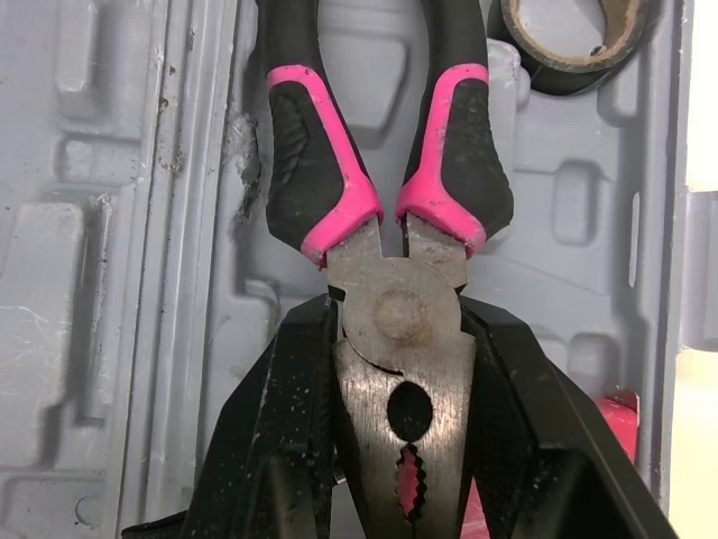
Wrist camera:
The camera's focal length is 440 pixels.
[request] For this image, determine the depth of the pliers at (449, 168). I need it in centimeters. Reply in plain English.
[reply] 8 cm from the camera.
[request] What's the range from the camera to the spot at (509, 53) in centimeters? Reply in plain English.
[reply] About 11 cm from the camera.
[request] How far from the camera would you say the spot at (517, 99) is in centimeters? Reply in plain English.
[reply] Depth: 12 cm.
[request] Distance of the spot at (517, 99) relative to the pliers at (449, 168) in centimeters? Reply in plain English.
[reply] 5 cm or so.
[request] Check whether the distance from the camera to the spot at (421, 64) is below 30 cm.
[reply] Yes
[request] From where this photo was taken, how far away is the spot at (666, 447) in centimeters? Reply in plain English.
[reply] That's 11 cm.
[request] Estimate how far the spot at (666, 447) lies from the spot at (509, 53) in the physical scene. I need it in centimeters. Reply in plain English.
[reply] Estimated: 11 cm.
[request] Not the pixel distance, the real one: how far is the spot at (412, 107) from the spot at (359, 496) in centimeters? Reply in plain English.
[reply] I get 10 cm.
